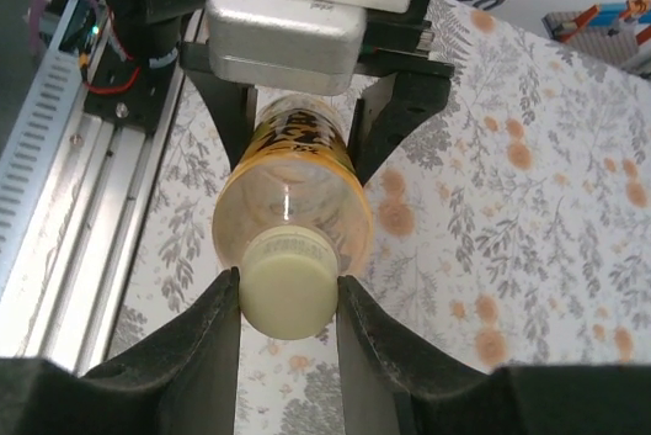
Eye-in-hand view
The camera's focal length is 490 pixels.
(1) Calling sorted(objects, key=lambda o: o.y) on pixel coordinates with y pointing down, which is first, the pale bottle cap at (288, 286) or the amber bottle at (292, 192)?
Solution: The amber bottle.
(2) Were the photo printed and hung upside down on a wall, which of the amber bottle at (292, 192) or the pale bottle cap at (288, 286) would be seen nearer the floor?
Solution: The amber bottle.
